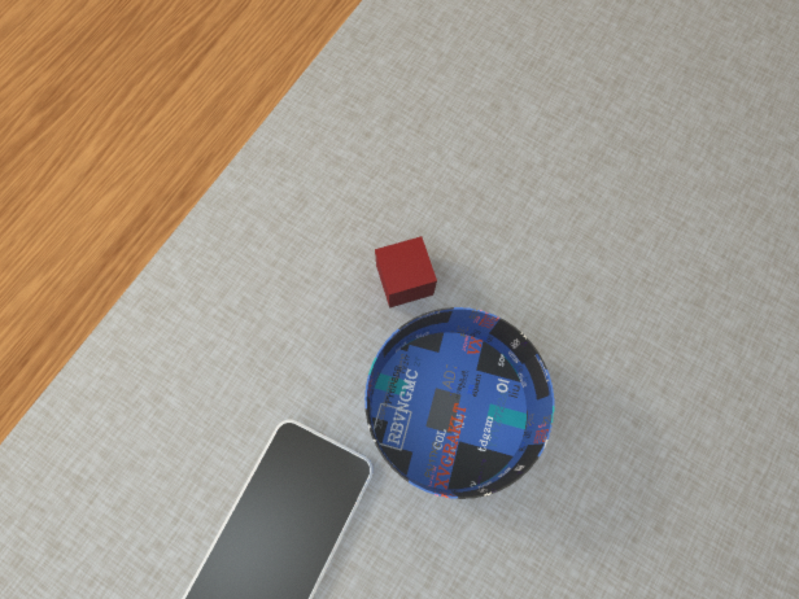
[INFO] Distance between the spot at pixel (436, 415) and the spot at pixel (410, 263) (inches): 4.0
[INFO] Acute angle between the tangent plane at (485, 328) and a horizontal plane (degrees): 90
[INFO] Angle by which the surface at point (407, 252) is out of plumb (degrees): 90
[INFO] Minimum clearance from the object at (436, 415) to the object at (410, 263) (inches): 1.1
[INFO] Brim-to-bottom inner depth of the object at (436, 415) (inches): 2.4
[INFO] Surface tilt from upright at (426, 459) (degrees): 90
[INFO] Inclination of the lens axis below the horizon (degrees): 74
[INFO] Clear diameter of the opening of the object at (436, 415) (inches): 4.1
